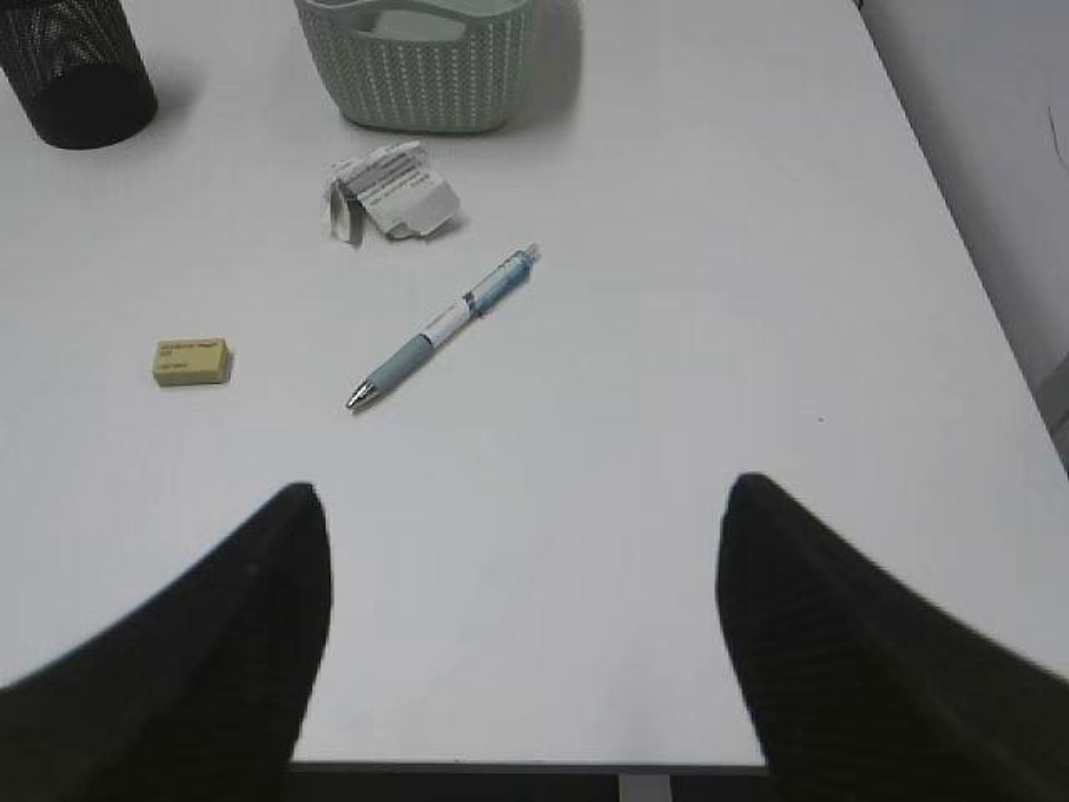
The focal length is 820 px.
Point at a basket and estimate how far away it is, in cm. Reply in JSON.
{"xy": [406, 65], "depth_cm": 48.1}
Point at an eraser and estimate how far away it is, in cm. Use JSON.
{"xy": [184, 363], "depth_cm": 40.2}
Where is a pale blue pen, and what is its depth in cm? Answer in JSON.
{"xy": [513, 271], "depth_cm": 45.0}
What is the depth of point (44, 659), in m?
0.325
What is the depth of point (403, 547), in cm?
35.6
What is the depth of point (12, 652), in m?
0.326
